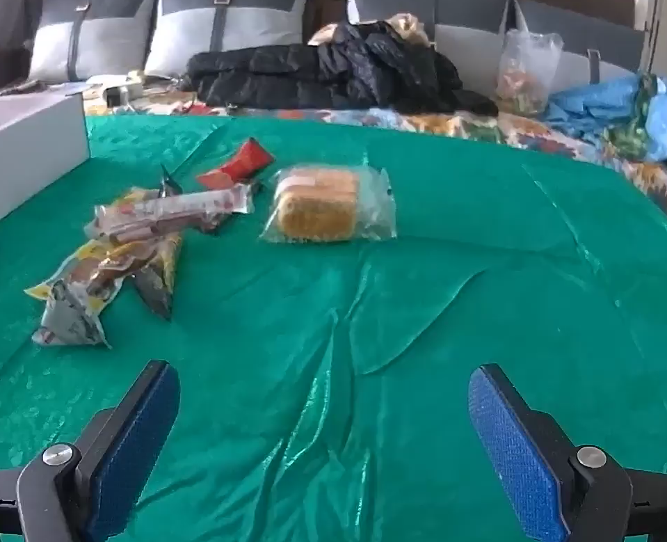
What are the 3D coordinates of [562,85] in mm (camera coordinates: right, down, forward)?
(779, -612, 1193)

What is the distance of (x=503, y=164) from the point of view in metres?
0.608

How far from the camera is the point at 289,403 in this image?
249mm

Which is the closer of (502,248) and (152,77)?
(502,248)

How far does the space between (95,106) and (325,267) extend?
1015 millimetres

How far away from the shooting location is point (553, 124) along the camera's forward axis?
3.732ft

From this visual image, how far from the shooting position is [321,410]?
247 mm

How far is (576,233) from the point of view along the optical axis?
1.464 feet

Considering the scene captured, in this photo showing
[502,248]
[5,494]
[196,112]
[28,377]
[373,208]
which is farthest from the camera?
[196,112]

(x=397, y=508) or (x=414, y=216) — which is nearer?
(x=397, y=508)

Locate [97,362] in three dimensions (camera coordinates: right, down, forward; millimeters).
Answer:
(-159, 64, 253)

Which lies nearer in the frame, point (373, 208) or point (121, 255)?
point (121, 255)

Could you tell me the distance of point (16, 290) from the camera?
0.971 ft

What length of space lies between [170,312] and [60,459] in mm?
241

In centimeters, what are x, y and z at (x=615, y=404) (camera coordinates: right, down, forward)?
(20.6, 9.9, 25.2)

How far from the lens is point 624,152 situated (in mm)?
972

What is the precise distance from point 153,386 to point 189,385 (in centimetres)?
16.5

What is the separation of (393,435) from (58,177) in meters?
0.511

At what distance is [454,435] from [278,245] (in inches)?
8.92

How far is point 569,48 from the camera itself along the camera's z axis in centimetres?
115.2

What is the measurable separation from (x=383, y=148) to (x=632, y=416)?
0.486 meters

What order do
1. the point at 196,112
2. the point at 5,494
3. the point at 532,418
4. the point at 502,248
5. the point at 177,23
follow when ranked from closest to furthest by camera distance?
the point at 5,494 < the point at 532,418 < the point at 502,248 < the point at 196,112 < the point at 177,23

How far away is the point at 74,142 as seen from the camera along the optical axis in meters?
0.489
